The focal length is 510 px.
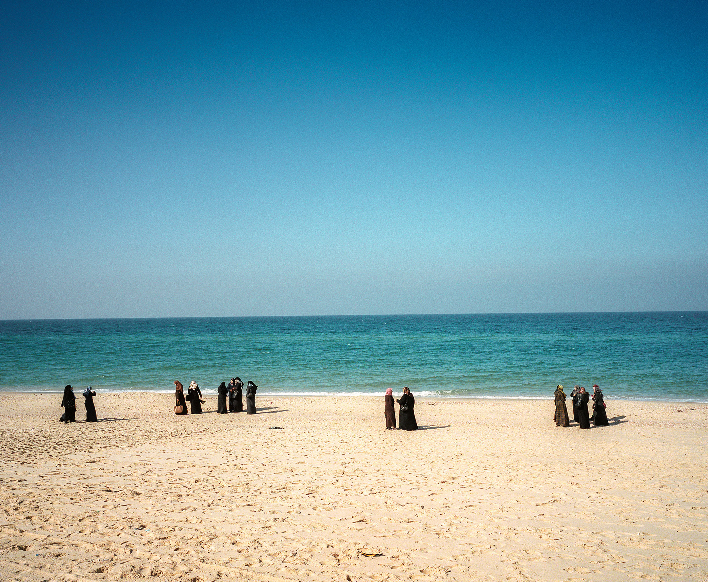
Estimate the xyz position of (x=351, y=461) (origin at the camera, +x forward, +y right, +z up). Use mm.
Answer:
(12029, -39, -4014)

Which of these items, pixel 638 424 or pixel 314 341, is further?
pixel 314 341

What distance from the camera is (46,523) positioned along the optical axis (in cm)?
795

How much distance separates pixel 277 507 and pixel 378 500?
1752mm

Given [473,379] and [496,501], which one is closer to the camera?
[496,501]

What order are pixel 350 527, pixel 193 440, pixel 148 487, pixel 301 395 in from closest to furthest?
pixel 350 527, pixel 148 487, pixel 193 440, pixel 301 395

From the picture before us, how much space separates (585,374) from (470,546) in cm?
2956

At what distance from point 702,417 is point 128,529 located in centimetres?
2032

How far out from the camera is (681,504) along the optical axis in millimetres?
8574

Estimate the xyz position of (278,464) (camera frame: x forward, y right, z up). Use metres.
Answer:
(11.79, -1.71, -3.97)

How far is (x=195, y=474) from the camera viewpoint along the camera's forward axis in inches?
426

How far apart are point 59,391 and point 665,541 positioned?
31.5 meters

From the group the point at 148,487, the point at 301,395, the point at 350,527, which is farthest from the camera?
the point at 301,395

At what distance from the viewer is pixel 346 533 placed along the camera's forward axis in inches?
294

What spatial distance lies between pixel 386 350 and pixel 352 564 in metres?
50.5

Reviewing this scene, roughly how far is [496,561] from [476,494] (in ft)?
9.17

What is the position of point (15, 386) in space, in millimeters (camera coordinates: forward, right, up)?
(32735, -20958, -6027)

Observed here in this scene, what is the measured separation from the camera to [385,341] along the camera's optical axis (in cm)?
7312

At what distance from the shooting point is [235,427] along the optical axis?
17632 mm

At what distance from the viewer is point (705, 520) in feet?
25.6

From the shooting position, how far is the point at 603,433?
15843 millimetres

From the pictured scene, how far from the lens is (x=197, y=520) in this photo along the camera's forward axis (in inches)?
317
